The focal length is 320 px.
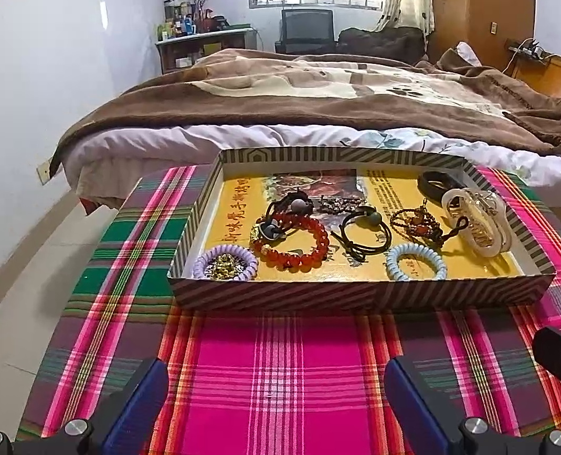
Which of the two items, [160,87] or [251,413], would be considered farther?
[160,87]

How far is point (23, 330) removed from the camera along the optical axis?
80.5 centimetres

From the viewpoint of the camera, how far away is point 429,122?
0.776m

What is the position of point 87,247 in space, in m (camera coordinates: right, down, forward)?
(-0.786, 0.059, 1.147)

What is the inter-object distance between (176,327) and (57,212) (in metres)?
1.483

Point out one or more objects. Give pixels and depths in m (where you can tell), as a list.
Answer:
- red bead bracelet [294, 246]
- purple coil tie [227, 264]
- striped cardboard tray [356, 294]: 0.217 m
- blue coil tie [416, 262]
- brown blanket [335, 99]: 0.895 m

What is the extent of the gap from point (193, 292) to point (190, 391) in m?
0.071

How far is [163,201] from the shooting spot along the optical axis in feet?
1.224

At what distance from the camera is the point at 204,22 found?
2304 mm

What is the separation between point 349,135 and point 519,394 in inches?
23.69

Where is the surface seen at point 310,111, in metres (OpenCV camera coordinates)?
(0.076, -0.297, 0.781)

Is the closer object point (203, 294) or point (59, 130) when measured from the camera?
point (203, 294)

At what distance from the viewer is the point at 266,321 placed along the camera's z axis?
0.227m

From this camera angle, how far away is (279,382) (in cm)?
18.6

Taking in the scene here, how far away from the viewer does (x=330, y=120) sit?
0.729m

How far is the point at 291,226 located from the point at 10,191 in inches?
53.37

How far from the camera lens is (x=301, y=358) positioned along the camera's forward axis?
20.1cm

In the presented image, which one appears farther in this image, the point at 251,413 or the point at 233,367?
the point at 233,367
